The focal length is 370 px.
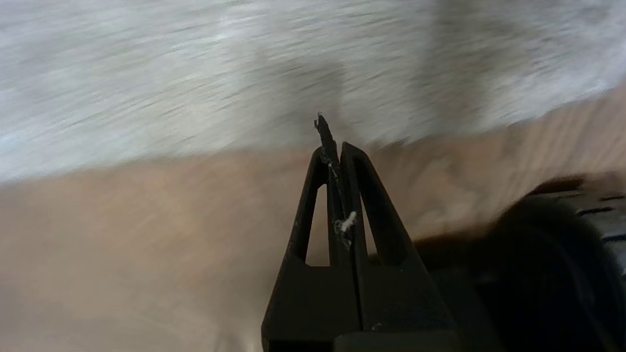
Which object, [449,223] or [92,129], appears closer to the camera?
[92,129]

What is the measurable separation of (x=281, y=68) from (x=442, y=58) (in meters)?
0.077

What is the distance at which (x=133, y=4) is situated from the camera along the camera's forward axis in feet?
0.447

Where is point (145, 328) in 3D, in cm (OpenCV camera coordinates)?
(-23.9, 21.8, 51.8)

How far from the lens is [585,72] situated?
0.663 feet

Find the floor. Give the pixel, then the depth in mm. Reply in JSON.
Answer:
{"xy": [115, 236], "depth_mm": 309}

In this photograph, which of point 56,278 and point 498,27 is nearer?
point 498,27

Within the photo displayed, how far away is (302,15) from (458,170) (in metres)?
0.190

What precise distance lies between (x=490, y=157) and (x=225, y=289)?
0.322 m

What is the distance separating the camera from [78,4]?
0.441 ft

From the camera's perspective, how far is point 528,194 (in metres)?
0.322

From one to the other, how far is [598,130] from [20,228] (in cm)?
44.3

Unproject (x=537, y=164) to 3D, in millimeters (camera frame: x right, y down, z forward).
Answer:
(178, -9, 291)

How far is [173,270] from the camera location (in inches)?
15.06

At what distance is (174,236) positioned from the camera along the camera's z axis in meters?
0.323

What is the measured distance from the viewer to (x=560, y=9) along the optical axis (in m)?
0.157

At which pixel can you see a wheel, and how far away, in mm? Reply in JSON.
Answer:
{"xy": [595, 269], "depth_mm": 244}

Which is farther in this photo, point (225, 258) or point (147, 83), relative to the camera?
point (225, 258)

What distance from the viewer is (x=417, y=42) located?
0.166m
